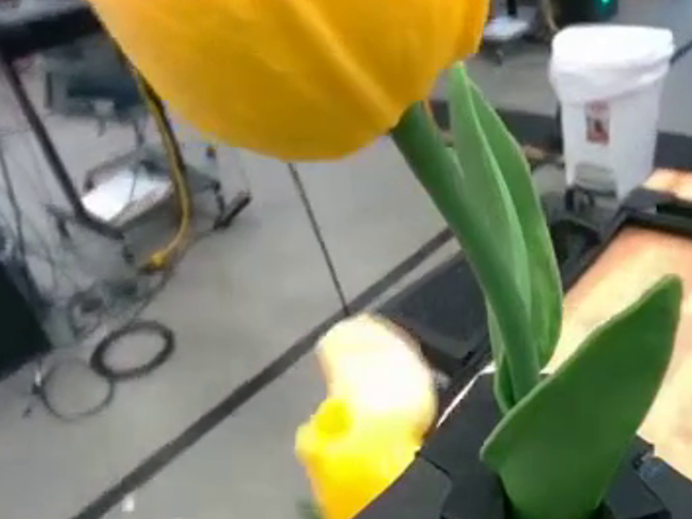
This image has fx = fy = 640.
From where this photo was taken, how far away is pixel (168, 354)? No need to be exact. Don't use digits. two hundred thirty-seven centimetres
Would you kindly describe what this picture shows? A close-up yellow tulip with leaves is in front of a workshop-like space with a grey floor, cables, wheeled equipment and a white bin.
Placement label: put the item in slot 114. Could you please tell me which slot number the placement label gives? Slot 114
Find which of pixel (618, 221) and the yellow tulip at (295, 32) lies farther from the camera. pixel (618, 221)
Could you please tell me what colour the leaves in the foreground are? Green
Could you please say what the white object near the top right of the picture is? It is a bin, seemingly for waste.
